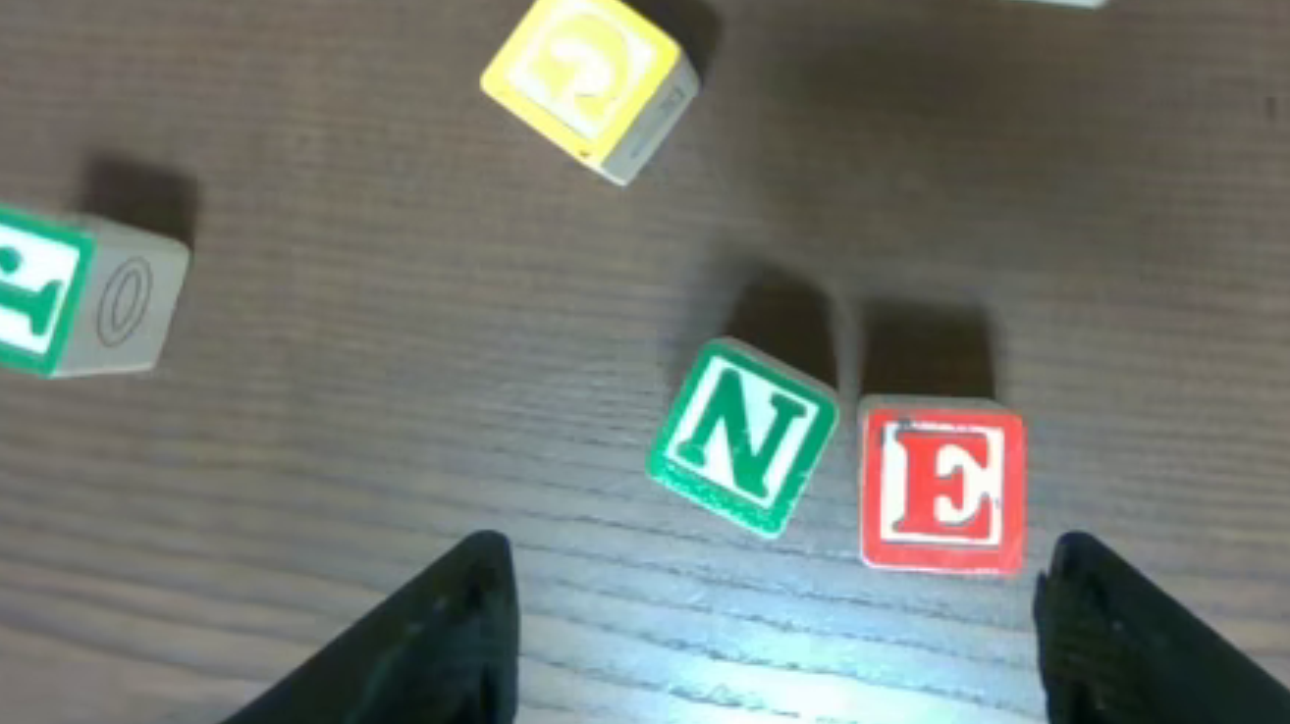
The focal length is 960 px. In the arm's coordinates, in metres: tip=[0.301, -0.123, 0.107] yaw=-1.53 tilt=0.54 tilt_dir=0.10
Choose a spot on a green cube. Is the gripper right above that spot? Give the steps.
Green cube: at (740, 445)
Where the gripper would land: (781, 467)
Gap right in the picture ~ -0.008 m
Gap up in the picture ~ 0.003 m
Picture right, in the arm's axes = (cos(yaw), sin(yaw)) = (cos(-1.53), sin(-1.53)) = (0.041, -0.999)
Picture up, in the arm's axes = (-sin(yaw), cos(yaw)) = (0.999, 0.041)
Move = gap right * picture right + gap up * picture up = -0.008 * (0.041, -0.999) + 0.003 * (0.999, 0.041) = (0.003, 0.008) m
Goal = tip + move = (0.301, -0.123) + (0.003, 0.008) = (0.304, -0.115) m
Distance to move = sqrt(0.003**2 + 0.008**2) = 0.009 m
Lined up (within 0.02 m)? 0.009 < 0.02, so yes
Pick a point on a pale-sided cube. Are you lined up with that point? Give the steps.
Pale-sided cube: at (60, 292)
Where the gripper would land: (781, 467)
Gap right in the picture ~ -0.148 m
Gap up in the picture ~ 0.032 m
Picture right, in the arm's axes = (cos(yaw), sin(yaw)) = (cos(-1.53), sin(-1.53)) = (0.041, -0.999)
Picture up, in the arm's axes = (-sin(yaw), cos(yaw)) = (0.999, 0.041)
Move = gap right * picture right + gap up * picture up = -0.148 * (0.041, -0.999) + 0.032 * (0.999, 0.041) = (0.026, 0.149) m
Goal = tip + move = (0.301, -0.123) + (0.026, 0.149) = (0.327, 0.026) m
Distance to move = sqrt(0.026**2 + 0.149**2) = 0.151 m
Lined up (within 0.02 m)? 0.151 >= 0.02, so no
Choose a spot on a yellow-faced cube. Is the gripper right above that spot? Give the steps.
Yellow-faced cube: at (590, 75)
Where the gripper would land: (781, 467)
Gap right in the picture ~ -0.038 m
Gap up in the picture ~ 0.076 m
Picture right, in the arm's axes = (cos(yaw), sin(yaw)) = (cos(-1.53), sin(-1.53)) = (0.041, -0.999)
Picture up, in the arm's axes = (-sin(yaw), cos(yaw)) = (0.999, 0.041)
Move = gap right * picture right + gap up * picture up = -0.038 * (0.041, -0.999) + 0.076 * (0.999, 0.041) = (0.074, 0.041) m
Goal = tip + move = (0.301, -0.123) + (0.074, 0.041) = (0.375, -0.082) m
Distance to move = sqrt(0.074**2 + 0.041**2) = 0.085 m
Lined up (within 0.02 m)? 0.085 >= 0.02, so no
